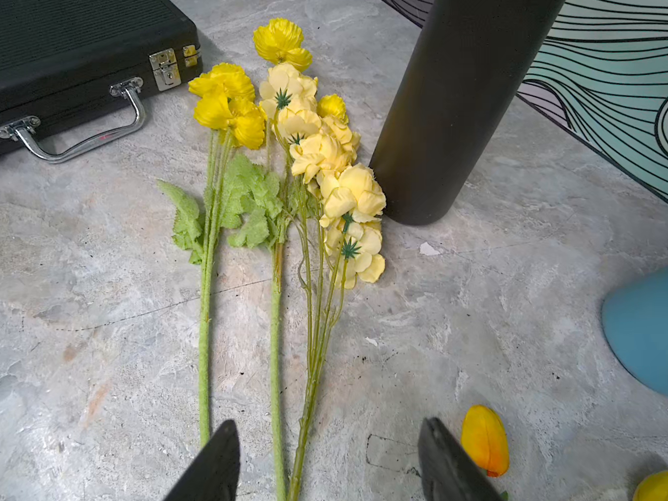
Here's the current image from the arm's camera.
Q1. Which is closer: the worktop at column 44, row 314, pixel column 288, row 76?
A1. The worktop at column 44, row 314.

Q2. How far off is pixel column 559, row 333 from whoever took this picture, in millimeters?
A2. Roughly 335 mm.

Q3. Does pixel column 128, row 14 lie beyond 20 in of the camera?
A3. No.

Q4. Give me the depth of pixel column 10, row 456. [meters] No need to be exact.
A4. Roughly 0.22 m.

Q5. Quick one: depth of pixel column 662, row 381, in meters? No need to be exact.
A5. Roughly 0.30 m.

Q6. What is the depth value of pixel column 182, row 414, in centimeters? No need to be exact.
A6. Roughly 25 cm.

